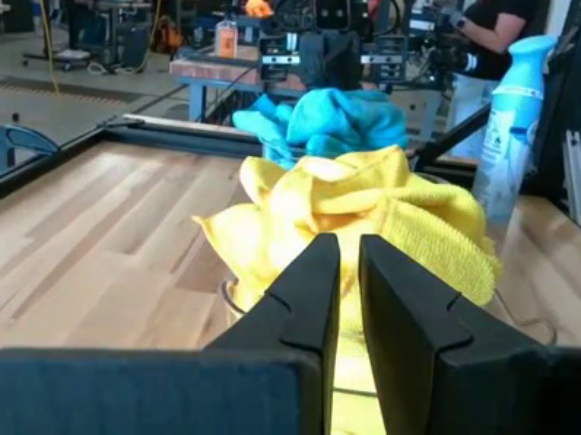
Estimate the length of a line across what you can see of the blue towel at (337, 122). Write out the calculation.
True span ~ 17.7 cm
Edges: (255, 135), (402, 113)
Apparent span = sqrt((402 - 255)**2 + (135 - 113)**2) = 149 px
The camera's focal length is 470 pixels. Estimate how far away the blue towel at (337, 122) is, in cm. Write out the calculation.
Distance = focal length * true span / apparent span = 470 * 17.7 / 149 = 55.8 cm
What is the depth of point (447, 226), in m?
0.248
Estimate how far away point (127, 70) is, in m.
5.127
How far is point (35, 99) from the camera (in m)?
3.919
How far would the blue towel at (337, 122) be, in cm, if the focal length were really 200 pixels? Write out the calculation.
Distance = focal length * true span / apparent span = 200 * 17.7 / 149 = 23.8 cm
